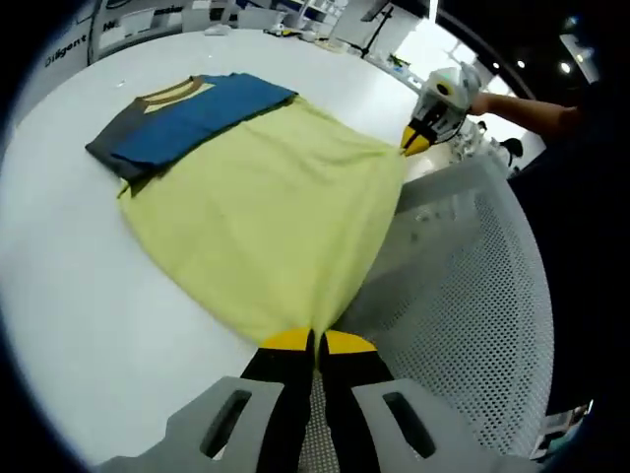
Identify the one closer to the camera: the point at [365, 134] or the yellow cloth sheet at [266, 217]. That would be the yellow cloth sheet at [266, 217].
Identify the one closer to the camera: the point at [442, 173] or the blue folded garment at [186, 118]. That would be the blue folded garment at [186, 118].
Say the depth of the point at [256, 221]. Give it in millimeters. Close to 185 millimeters.
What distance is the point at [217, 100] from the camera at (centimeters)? That's 25 centimeters.
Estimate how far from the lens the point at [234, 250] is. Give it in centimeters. 16 centimeters or so.
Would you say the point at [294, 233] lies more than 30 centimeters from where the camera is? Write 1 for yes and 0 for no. 0
